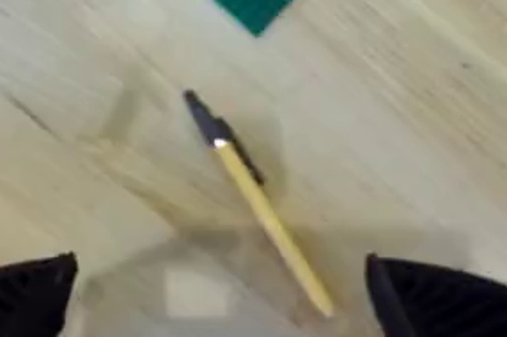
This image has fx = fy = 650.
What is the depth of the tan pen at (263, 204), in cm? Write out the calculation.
Real size: about 14.4 cm
Opposite edges: (190, 91), (333, 311)
Apparent size = sqrt((333 - 190)^2 + (311 - 91)^2) = 262 px
Depth = focal length * real size / apparent size = 650 * 14.4 / 262 = 35.7 cm
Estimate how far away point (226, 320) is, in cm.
35.7
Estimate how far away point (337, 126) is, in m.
0.368
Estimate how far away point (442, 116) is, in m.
0.372
